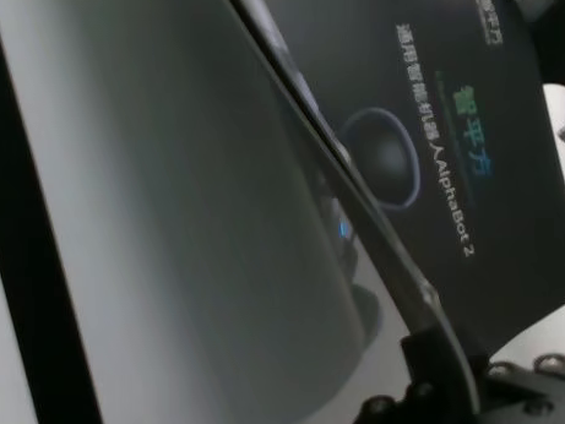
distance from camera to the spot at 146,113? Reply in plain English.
In camera coordinates, the spot at 146,113 has a depth of 19.6cm.
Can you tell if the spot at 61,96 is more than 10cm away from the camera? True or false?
true
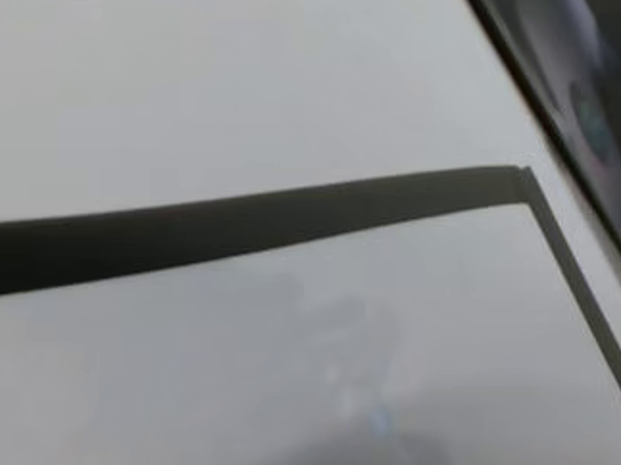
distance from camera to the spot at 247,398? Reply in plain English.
In camera coordinates, the spot at 247,398 has a depth of 27.0cm.
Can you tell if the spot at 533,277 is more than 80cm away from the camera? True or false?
false
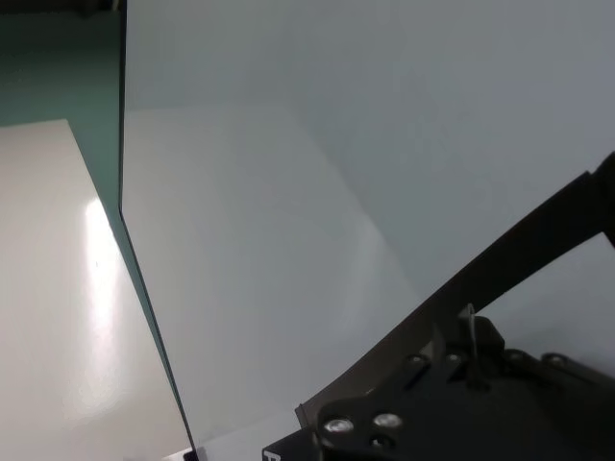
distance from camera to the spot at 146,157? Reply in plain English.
In camera coordinates, the spot at 146,157 has a depth of 67.9cm.
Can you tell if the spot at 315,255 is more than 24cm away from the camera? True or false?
true
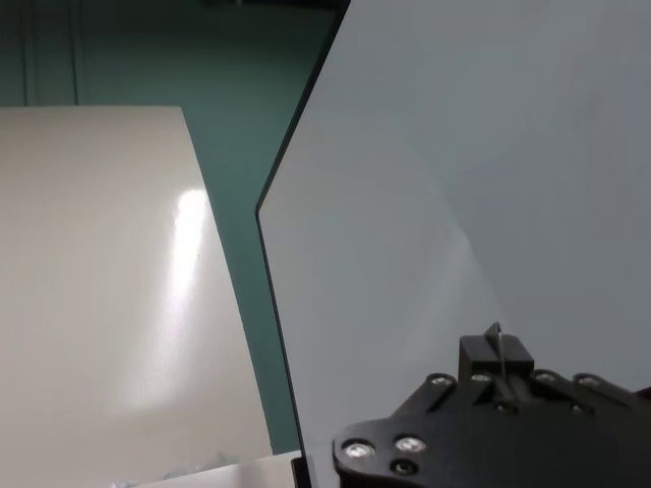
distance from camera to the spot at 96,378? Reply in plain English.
In camera coordinates, the spot at 96,378 has a depth of 130.0cm.
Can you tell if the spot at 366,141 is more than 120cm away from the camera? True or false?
false
